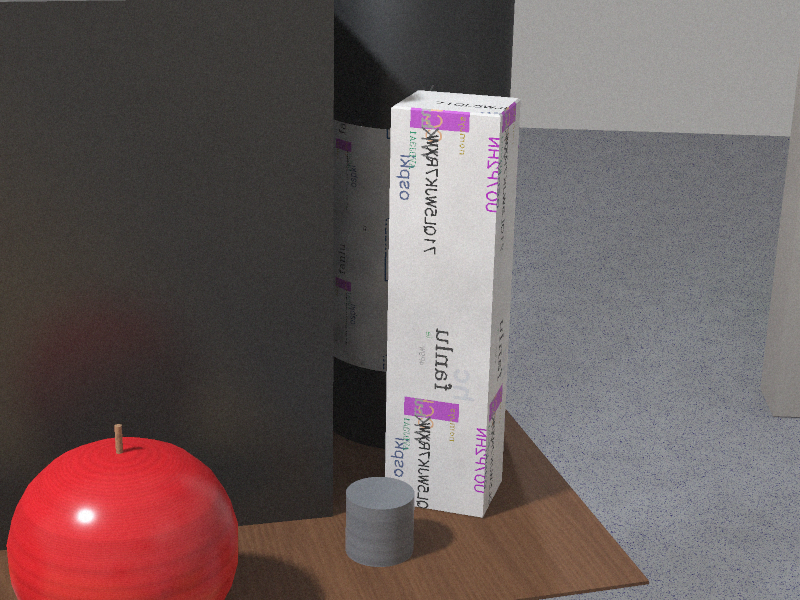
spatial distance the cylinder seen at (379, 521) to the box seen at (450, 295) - 9.6 centimetres.
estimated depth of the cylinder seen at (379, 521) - 53.7 centimetres.
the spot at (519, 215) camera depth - 404.6 centimetres.
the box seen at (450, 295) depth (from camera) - 55.3 centimetres.
